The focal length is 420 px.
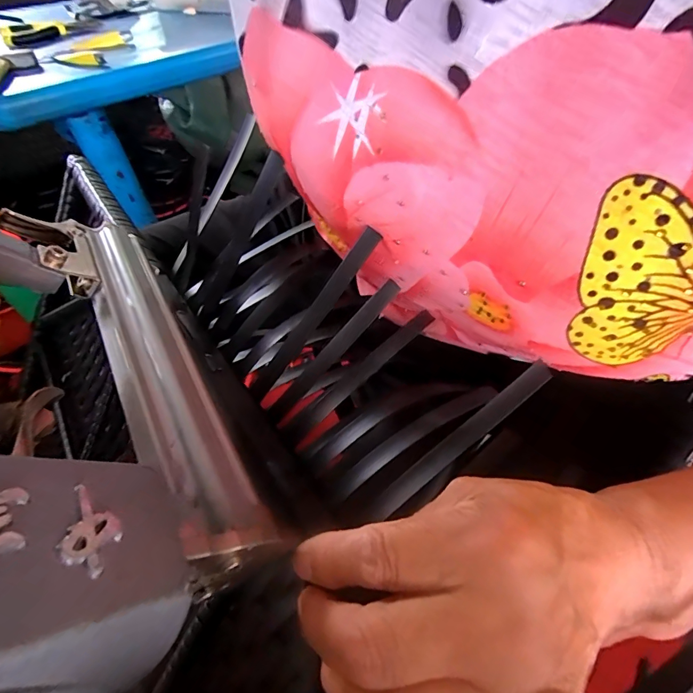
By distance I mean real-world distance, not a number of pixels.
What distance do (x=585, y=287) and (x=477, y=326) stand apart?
0.056 metres

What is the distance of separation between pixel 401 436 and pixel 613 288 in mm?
101

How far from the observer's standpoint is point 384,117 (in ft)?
0.517

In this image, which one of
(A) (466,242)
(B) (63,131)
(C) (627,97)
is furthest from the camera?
(B) (63,131)

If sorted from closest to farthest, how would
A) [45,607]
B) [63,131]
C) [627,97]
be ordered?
[45,607] → [627,97] → [63,131]

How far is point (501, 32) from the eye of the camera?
0.414 ft

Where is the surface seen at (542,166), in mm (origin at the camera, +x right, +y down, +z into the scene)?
(65, -60, 138)

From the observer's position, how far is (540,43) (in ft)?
0.412

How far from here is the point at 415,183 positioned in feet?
0.536

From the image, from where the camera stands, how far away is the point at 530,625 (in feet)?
0.372

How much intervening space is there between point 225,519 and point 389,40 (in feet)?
0.559

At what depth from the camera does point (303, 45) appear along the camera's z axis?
0.153m

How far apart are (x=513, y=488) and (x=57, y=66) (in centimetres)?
77.1

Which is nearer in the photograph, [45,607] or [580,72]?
[45,607]

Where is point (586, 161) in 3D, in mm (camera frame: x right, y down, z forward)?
(75, -58, 131)

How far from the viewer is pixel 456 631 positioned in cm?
11.6

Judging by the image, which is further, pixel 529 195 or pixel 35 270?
pixel 35 270

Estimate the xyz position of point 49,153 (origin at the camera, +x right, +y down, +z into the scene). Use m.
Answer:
(-0.818, -0.532, 1.149)

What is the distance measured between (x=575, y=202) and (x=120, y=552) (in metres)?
0.161

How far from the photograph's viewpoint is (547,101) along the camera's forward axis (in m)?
0.131

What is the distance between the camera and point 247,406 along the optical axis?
0.696 ft

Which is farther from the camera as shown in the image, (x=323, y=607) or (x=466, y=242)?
(x=466, y=242)

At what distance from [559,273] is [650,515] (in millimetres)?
96
